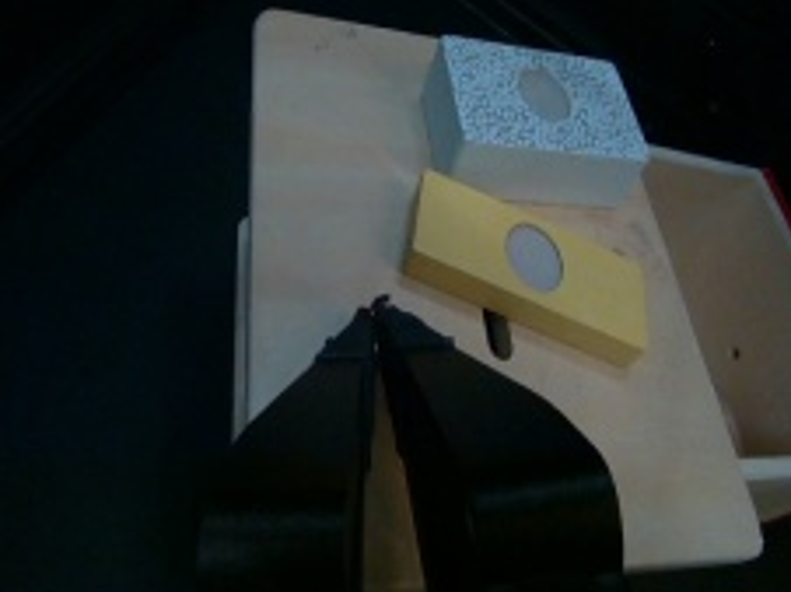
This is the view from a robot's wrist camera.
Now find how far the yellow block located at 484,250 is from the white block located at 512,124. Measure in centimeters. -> 3.2
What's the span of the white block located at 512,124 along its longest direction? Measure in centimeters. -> 7.3
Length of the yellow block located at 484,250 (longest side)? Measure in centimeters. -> 7.2
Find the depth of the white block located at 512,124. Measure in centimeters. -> 16.5
